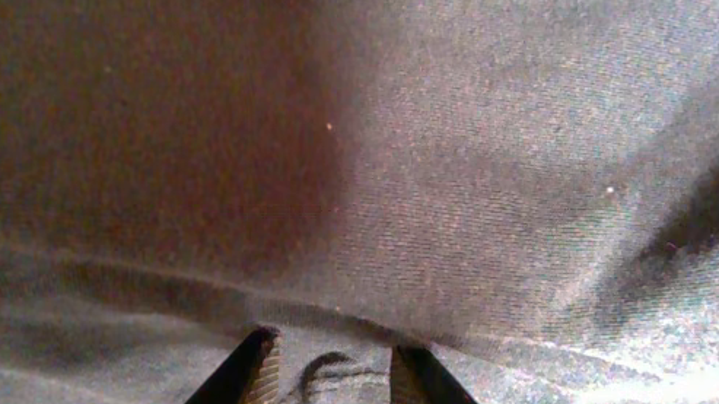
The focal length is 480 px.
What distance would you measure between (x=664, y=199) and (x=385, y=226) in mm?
47

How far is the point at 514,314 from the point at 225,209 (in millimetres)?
51

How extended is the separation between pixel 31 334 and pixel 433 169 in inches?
3.06

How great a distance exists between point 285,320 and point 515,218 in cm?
4.4

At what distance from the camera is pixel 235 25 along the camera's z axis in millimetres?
61

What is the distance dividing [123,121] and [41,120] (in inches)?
0.43

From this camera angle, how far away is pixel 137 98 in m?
0.06

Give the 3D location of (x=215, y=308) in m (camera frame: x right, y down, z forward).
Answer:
(-0.026, 0.019, 0.084)

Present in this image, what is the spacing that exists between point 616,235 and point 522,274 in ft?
0.06

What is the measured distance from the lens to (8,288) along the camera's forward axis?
7.7 centimetres

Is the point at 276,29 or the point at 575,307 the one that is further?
the point at 575,307

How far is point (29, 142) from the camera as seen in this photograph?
6.3cm

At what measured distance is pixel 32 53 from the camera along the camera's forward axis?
2.30 inches

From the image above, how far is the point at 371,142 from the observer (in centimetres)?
7.0

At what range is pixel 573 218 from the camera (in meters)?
0.08

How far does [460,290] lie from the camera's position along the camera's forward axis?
0.08 meters

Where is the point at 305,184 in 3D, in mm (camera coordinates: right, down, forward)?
(-8, -3, 70)

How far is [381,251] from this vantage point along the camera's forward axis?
0.07 m

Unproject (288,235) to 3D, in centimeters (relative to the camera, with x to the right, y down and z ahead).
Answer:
(-1.1, 0.5, 7.2)
